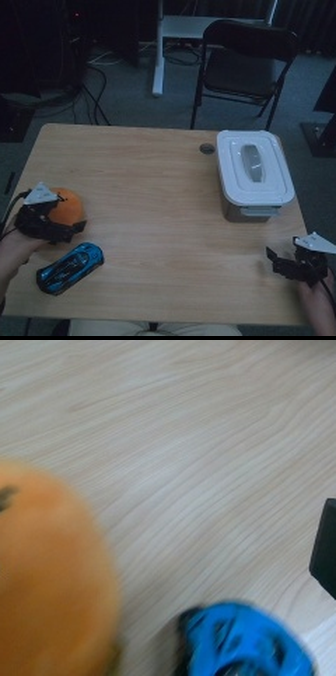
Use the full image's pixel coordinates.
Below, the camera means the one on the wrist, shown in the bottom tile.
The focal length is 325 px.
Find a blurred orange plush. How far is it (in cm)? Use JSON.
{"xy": [32, 564], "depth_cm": 11.6}
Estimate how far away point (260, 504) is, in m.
0.24
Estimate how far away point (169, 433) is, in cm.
26.7
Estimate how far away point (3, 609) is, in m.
0.10
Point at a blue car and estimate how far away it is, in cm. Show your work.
Position in the image: (242, 648)
Edges: (178, 638), (296, 638)
Size in the image = 296 - 178 = 118 px
Real size ≈ 6.1 cm
Depth = focal length * real size / size in the image = 325 * 6.1 / 118 = 16.8 cm
